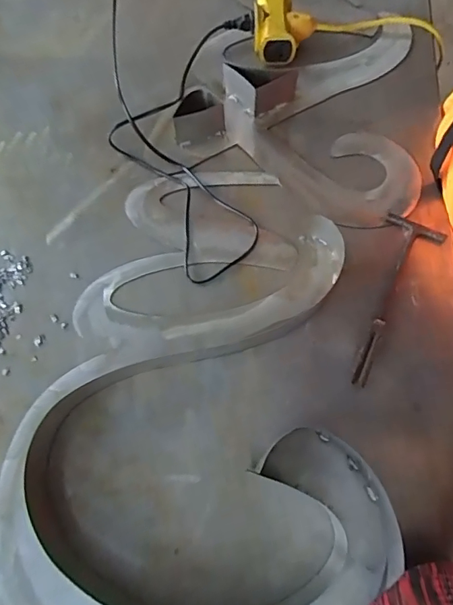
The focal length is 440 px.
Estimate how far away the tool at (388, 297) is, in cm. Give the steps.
Opposite edges: (399, 215), (361, 387)
Actual size across the line of sight ≈ 21.1 cm
Size in the image = √((399 - 361)² + (387 - 215)²) = 176 px
Depth = focal length × actual size / size in the image = 440 × 21.1 / 176 = 52.8 cm
